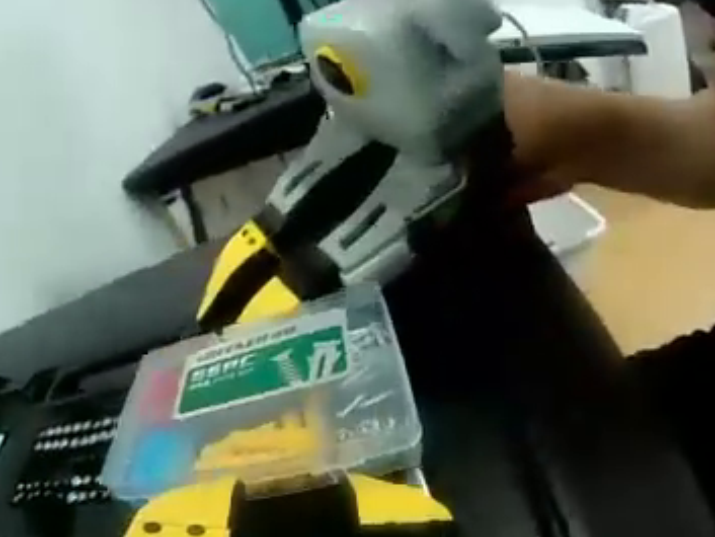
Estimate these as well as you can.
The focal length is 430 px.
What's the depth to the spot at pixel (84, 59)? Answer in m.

About 0.907 meters from the camera.

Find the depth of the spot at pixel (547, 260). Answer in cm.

22.7 centimeters.

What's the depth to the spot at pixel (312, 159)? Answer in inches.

8.8 inches from the camera.

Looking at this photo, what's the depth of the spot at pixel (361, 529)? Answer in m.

About 0.079 meters.

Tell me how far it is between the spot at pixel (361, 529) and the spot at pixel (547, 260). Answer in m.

They're about 0.192 meters apart.

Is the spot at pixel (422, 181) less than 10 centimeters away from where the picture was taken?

no

